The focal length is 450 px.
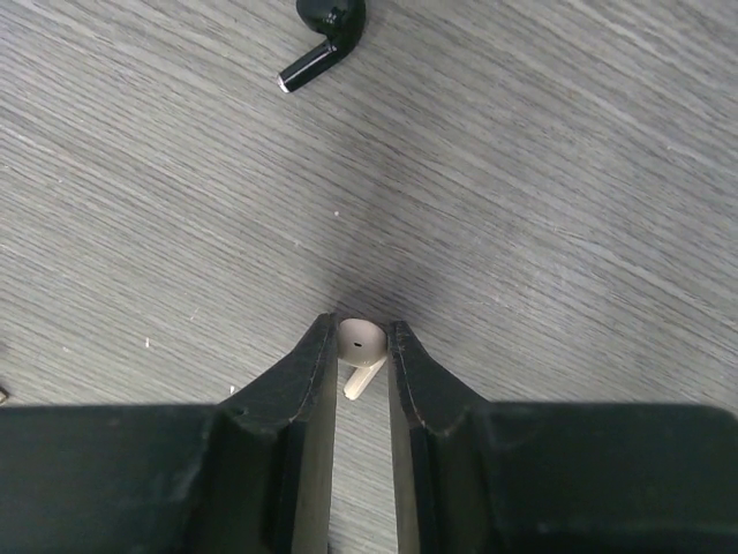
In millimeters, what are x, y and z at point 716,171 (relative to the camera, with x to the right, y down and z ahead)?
(99, -30, 128)

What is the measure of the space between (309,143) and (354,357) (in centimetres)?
6.9

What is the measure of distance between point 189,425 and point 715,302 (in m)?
0.164

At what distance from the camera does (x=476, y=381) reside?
0.519 ft

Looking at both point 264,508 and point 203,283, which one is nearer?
point 264,508

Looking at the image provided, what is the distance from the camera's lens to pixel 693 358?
14.9cm

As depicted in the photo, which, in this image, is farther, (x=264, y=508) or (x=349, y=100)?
(x=349, y=100)

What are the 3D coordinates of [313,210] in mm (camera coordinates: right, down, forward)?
(-18, -20, 140)

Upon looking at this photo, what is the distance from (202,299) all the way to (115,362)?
4.6 cm

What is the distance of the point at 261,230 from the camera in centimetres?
14.4

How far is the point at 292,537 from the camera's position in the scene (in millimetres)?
65

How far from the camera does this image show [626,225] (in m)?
0.135

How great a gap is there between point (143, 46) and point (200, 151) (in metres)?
0.032

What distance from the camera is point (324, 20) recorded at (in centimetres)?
11.2

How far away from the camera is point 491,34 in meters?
0.120

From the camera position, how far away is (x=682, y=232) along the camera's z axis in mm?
135

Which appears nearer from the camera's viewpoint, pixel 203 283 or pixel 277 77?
pixel 277 77

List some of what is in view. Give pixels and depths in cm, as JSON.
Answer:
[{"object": "black earbud", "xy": [337, 46], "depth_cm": 11.8}, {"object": "cream earbud", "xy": [361, 342], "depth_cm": 14.9}]
